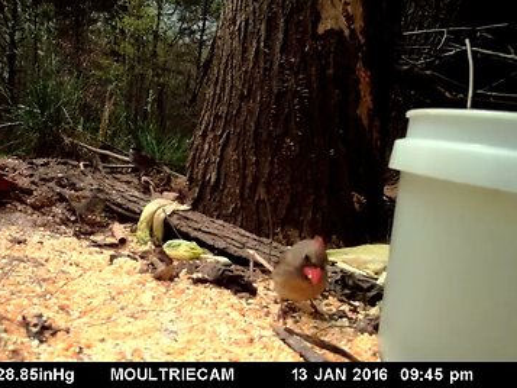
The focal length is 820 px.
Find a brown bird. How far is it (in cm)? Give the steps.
Pixel: (301, 271)
Opposite edges: (286, 298), (320, 238)
Apparent size = √((320 − 286)² + (298 − 238)²) = 69 px
Actual size ≈ 13.3 cm
Distance from the camera = focal length × actual size ÷ apparent size = 820 × 13.3 ÷ 69 = 158.1 cm
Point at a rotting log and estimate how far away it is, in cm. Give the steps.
Pixel: (226, 236)
Opposite edges: (96, 181), (380, 297)
Apparent size = √((380 − 96)² + (297 − 181)²) = 307 px
Actual size ≈ 71.9 cm
Distance from the camera = focal length × actual size ÷ apparent size = 820 × 71.9 ÷ 307 = 192.0 cm
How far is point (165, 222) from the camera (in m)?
2.001
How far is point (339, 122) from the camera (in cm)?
197.3
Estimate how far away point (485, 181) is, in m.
1.216
